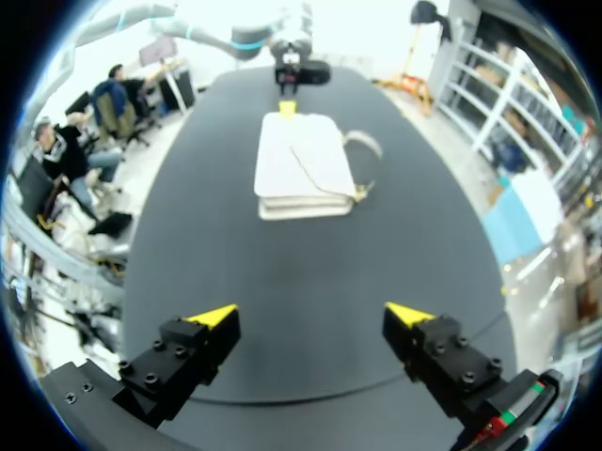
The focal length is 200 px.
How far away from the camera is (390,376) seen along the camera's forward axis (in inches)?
7.60

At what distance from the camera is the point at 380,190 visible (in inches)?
13.20

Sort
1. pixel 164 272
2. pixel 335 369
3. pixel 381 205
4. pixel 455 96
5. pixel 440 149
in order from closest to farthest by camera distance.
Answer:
pixel 335 369 < pixel 164 272 < pixel 381 205 < pixel 440 149 < pixel 455 96

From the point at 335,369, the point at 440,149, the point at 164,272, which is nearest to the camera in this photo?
the point at 335,369

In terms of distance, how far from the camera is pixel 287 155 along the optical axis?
27.3 cm

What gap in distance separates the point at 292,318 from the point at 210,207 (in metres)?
0.211

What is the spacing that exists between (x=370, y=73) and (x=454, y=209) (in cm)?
310.7

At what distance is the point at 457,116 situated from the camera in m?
2.280

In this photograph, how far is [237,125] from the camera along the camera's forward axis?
0.410 meters

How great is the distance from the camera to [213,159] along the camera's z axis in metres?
0.347

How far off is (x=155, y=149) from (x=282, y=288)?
2359 millimetres

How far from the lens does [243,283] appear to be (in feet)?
0.791

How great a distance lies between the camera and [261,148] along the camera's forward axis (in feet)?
0.903

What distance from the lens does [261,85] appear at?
55.9 centimetres

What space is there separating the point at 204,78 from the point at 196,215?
3.063 metres

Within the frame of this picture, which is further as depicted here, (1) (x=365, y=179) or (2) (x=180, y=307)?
(1) (x=365, y=179)

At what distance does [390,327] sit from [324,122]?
0.344 metres

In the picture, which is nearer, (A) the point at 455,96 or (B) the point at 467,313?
(B) the point at 467,313

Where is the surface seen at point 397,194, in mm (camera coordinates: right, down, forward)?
(157, -71, 334)

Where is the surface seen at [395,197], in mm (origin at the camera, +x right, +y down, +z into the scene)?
(151, -65, 330)

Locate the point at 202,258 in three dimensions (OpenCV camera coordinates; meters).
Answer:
(-0.151, 0.034, 0.250)

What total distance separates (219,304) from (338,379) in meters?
0.172

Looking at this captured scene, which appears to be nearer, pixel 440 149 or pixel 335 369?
pixel 335 369
